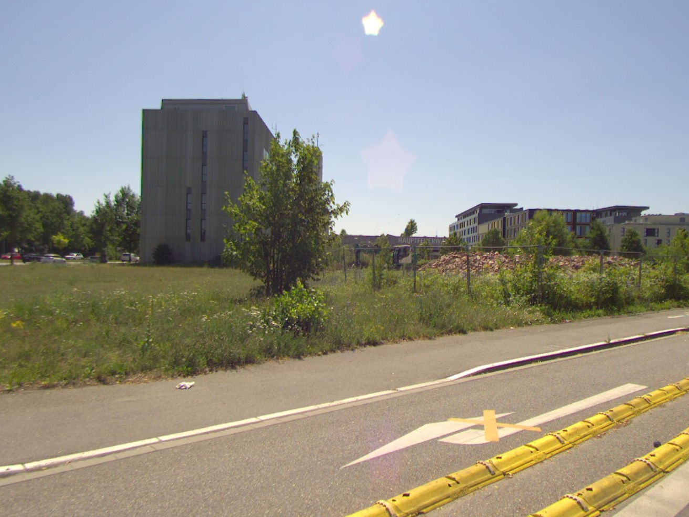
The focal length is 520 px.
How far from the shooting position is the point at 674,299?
1948 centimetres

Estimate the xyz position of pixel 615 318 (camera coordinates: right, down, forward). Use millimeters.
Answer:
(7508, 1613, 14459)

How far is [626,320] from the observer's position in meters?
14.2

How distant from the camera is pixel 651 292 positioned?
19.4 meters

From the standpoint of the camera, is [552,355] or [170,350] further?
[552,355]

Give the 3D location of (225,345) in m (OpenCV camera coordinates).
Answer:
(-1.73, 1.21, 7.58)

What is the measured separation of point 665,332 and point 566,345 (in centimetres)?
433

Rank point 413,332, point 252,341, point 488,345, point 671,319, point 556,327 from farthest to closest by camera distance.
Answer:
point 671,319 → point 556,327 → point 413,332 → point 488,345 → point 252,341

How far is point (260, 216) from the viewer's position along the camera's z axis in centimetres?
1657

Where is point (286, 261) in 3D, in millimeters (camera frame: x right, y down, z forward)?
(-1860, 97, 16610)

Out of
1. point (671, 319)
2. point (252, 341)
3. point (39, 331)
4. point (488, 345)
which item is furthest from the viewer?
point (671, 319)

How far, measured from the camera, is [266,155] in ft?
57.6

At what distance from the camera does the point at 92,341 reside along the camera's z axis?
25.5 ft

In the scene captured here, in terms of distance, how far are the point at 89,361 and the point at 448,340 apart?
239 inches

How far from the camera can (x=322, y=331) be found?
9.07 meters

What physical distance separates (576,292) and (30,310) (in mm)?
14133

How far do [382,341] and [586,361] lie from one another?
3371 millimetres

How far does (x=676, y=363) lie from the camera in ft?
27.1

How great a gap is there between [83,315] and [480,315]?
848 cm

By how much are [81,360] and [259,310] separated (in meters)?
3.00

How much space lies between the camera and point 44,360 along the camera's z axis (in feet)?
21.1

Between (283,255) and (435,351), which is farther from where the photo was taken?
(283,255)

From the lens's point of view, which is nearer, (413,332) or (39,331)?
(39,331)
